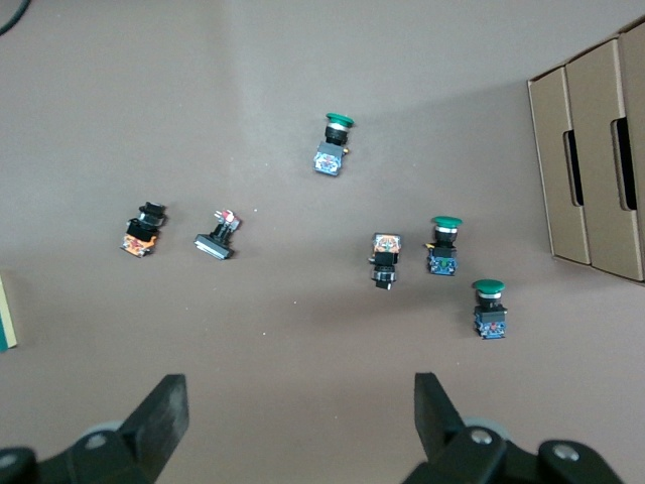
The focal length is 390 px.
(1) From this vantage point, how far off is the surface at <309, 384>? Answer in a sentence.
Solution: From the viewpoint of this photo, the surface at <309, 384> is 588 mm away.
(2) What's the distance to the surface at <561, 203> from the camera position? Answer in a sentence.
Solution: The camera is separated from the surface at <561, 203> by 492 mm.
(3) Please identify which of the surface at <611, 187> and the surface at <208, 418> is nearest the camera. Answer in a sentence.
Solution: Out of the surface at <611, 187> and the surface at <208, 418>, closest to the camera is the surface at <611, 187>.
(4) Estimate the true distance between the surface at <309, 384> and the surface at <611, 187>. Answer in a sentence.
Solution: Measured in 3D, the distance from the surface at <309, 384> to the surface at <611, 187> is 459 mm.
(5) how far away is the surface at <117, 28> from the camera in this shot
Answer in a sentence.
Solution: From where the picture was taken, the surface at <117, 28> is about 529 mm away.
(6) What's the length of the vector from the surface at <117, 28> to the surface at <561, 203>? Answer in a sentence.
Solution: Going straight from the surface at <117, 28> to the surface at <561, 203> covers 635 mm.
